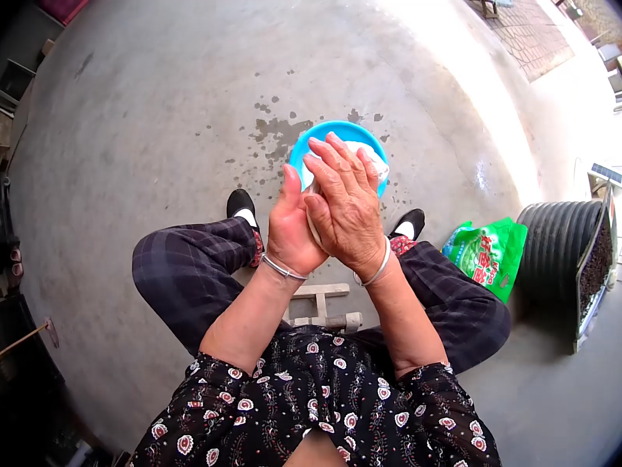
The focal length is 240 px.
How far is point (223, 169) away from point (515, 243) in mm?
854

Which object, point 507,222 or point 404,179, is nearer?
point 507,222

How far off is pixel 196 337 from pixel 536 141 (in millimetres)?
1518

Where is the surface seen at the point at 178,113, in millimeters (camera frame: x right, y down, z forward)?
(-452, -405, 651)

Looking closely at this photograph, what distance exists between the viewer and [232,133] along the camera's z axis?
0.67 metres

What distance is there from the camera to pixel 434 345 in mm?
271

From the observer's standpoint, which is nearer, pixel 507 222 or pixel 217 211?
pixel 507 222

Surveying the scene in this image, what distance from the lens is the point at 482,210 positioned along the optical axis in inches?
28.97

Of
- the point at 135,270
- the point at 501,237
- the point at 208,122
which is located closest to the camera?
the point at 135,270

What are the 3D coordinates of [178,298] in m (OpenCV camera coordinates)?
(-0.169, 0.083, 0.266)

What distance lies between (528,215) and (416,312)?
89.4 centimetres

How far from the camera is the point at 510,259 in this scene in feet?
1.47

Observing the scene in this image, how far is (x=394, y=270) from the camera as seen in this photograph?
27.0 cm

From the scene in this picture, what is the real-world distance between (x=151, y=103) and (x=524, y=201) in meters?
1.57

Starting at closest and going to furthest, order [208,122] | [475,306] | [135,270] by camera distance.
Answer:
[135,270], [475,306], [208,122]

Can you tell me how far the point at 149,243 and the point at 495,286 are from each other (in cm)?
69.6

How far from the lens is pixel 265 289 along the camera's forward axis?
0.27 m

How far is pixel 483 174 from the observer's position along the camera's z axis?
72.5cm

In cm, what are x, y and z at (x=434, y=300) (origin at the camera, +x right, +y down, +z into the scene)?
(24.8, 13.5, 42.5)

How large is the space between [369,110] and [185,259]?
686 mm

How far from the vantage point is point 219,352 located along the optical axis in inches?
10.75

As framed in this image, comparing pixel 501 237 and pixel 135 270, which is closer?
pixel 135 270

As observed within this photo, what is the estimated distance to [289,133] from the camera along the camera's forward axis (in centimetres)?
68.1
